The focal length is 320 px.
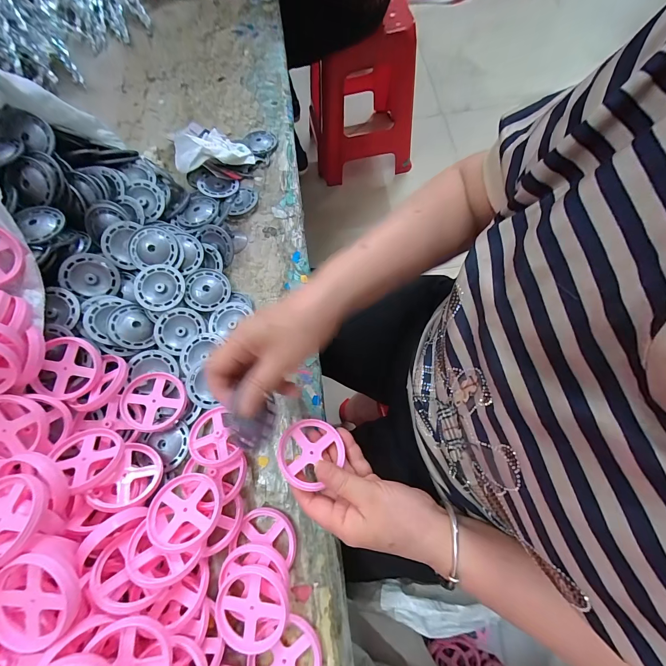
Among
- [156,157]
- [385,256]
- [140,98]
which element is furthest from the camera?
[140,98]

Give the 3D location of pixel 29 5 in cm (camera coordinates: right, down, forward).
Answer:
(-58.4, -63.2, 60.7)

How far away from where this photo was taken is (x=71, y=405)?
12.89 inches

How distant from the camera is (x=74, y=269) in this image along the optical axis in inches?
14.63

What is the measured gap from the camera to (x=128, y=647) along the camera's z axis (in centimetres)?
24.5

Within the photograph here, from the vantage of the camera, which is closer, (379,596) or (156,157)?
(379,596)

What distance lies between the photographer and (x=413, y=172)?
4.420ft

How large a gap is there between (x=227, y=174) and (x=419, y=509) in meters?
0.50

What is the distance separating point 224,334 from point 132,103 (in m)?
0.52

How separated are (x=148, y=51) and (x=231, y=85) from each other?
0.21 metres

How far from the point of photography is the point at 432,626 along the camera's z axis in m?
0.35

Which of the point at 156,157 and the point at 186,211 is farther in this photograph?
the point at 156,157

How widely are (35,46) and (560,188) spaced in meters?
0.85

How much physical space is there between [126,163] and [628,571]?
25.05 inches

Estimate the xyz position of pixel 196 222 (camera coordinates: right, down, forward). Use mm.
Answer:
(-188, -151, 432)

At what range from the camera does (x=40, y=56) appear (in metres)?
0.56

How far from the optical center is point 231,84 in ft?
1.87

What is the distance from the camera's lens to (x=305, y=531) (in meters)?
0.32

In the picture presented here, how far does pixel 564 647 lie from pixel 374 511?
6.33 inches

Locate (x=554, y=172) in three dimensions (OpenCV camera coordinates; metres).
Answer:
(0.145, -0.105, 0.207)

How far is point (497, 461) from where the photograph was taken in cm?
22.4

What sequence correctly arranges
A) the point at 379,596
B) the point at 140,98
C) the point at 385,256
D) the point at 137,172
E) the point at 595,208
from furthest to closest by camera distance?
the point at 140,98 → the point at 137,172 → the point at 379,596 → the point at 385,256 → the point at 595,208

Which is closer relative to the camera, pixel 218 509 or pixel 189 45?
pixel 218 509
